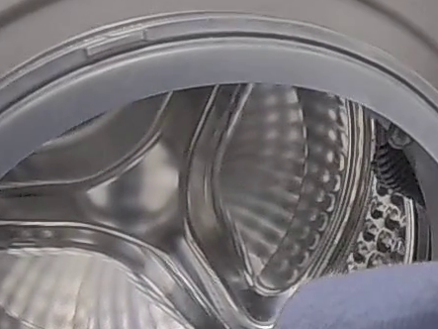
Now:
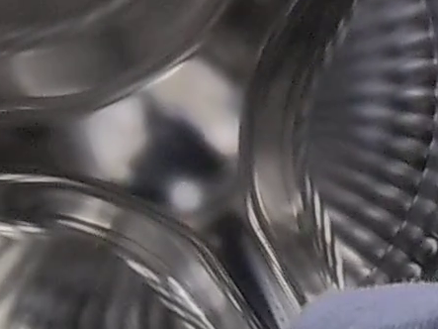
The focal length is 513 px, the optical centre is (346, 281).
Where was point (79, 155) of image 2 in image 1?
[81, 203]
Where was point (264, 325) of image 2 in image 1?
[205, 301]
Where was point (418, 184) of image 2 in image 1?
[295, 206]
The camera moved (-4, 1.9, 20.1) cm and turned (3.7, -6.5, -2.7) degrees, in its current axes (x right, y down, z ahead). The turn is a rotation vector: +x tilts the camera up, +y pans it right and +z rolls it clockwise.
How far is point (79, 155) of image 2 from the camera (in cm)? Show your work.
Same point in image 1: (81, 203)
Lens distortion: too large to triangulate
Estimated depth ≈ 25.5 cm
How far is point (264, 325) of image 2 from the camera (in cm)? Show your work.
Same point in image 1: (205, 301)
Lens distortion: small
With the camera's turn undone = (205, 301) rotated by (-3.7, 6.5, 2.7) degrees = (264, 328)
Disparity in y = 328 − 325 = 3 px, too small to triangulate
Estimated depth ≈ 34.0 cm
